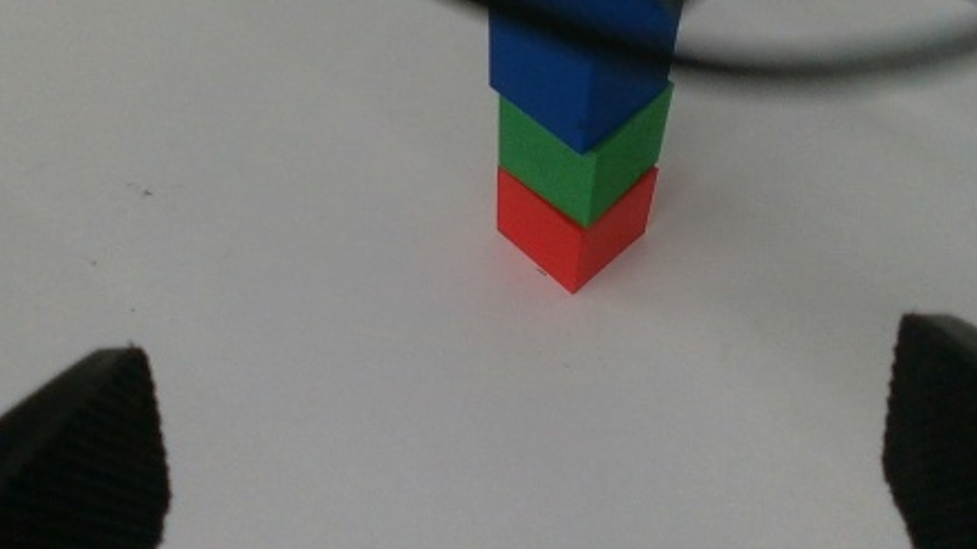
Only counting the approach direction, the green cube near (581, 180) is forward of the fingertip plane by 26.4 cm.
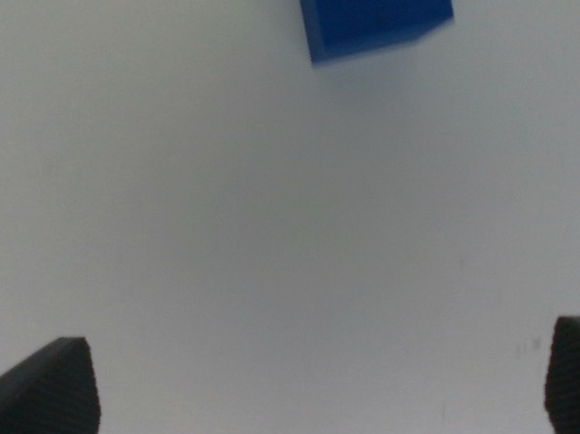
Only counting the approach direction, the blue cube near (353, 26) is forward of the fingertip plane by 12.8 cm.
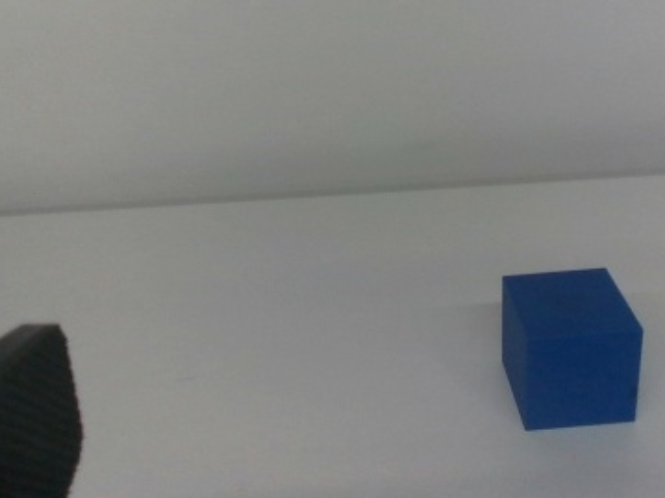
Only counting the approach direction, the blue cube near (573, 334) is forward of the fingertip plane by 20.1 cm.
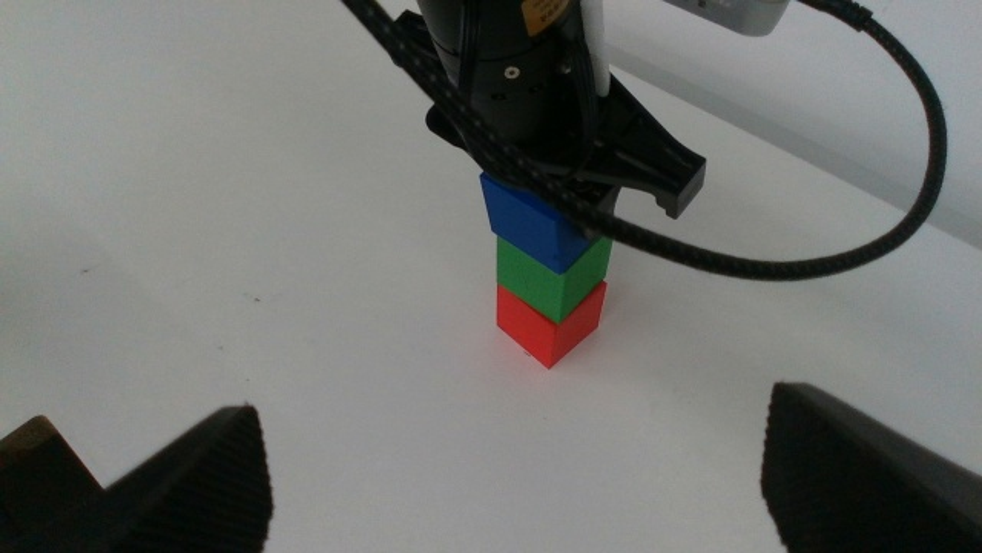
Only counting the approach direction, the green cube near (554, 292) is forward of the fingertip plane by 26.4 cm.
